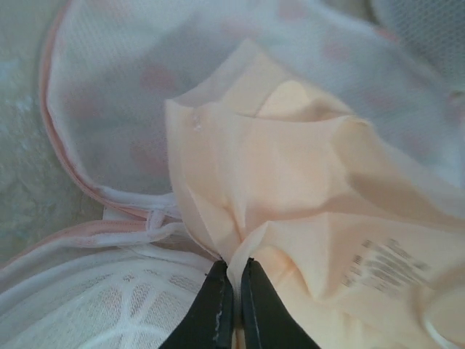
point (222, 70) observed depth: 0.185 metres
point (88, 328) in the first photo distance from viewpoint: 0.143 metres
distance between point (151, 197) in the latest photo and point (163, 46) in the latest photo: 0.094 metres
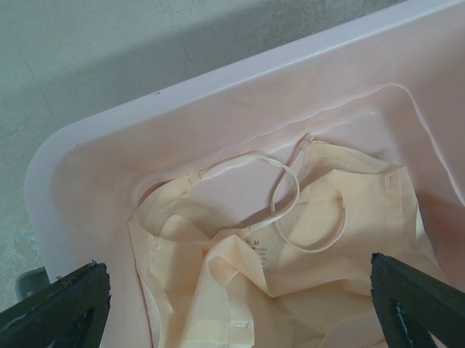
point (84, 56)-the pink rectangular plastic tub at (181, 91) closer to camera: The pink rectangular plastic tub at (181, 91)
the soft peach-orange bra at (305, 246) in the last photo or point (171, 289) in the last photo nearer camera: Point (171, 289) in the last photo
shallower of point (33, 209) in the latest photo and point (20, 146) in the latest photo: Point (33, 209) in the latest photo
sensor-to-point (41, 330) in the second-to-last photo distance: 0.136 metres
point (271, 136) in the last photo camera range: 0.270 metres
